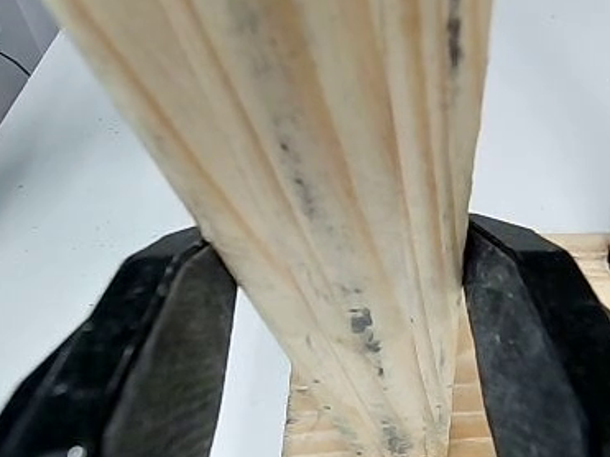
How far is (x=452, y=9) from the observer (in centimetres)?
5.4

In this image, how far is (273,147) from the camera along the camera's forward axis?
6.2 centimetres

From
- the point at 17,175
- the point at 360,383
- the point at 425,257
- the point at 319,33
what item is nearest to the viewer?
the point at 319,33

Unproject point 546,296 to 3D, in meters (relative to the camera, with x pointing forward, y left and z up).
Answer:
(0.064, -0.032, -0.009)

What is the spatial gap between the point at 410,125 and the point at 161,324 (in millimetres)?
40

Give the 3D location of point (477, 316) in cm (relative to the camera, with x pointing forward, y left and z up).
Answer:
(8.4, -2.9, -1.5)

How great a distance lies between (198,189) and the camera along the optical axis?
0.07 metres

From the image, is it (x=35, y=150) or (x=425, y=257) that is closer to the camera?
(x=425, y=257)

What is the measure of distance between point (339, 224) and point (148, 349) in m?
0.03

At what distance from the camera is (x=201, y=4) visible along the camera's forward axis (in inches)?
2.06

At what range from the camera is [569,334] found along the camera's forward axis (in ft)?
0.19

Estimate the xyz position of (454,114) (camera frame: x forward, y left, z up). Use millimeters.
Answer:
(62, -19, 15)

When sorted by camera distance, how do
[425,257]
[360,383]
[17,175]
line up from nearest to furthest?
[425,257] < [360,383] < [17,175]

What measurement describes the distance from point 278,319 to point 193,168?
4.0 centimetres

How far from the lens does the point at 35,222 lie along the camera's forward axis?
38.1cm

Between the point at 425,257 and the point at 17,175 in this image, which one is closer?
the point at 425,257

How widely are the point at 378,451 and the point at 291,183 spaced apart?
0.429ft

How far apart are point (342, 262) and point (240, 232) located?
0.02 metres

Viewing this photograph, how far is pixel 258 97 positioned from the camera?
0.191 ft

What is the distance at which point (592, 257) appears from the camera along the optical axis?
27.4cm

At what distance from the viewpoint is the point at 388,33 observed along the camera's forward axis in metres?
0.05

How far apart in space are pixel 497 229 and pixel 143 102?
5.8cm

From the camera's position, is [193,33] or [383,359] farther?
[383,359]
